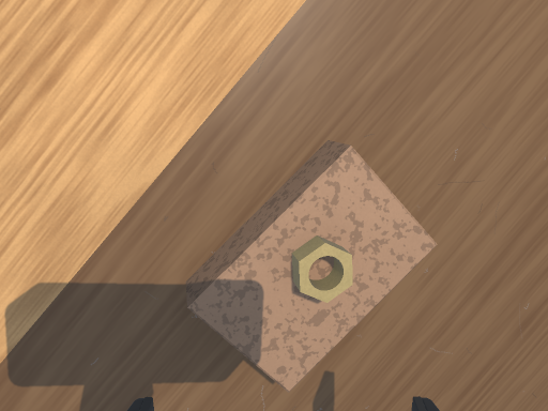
what is distance of pixel (x=511, y=389) to the camera
=> Close to 0.20 m.
Estimate, in the real 3D scene, the distance from pixel (x=213, y=228) to pixel (x=77, y=24).
=> They're about 0.07 m apart.
Find the distance between pixel (x=276, y=107) and the camera.
=> I'd estimate 0.15 m.
The box seen at (x=262, y=271) — depth?
=> It's about 0.14 m away.
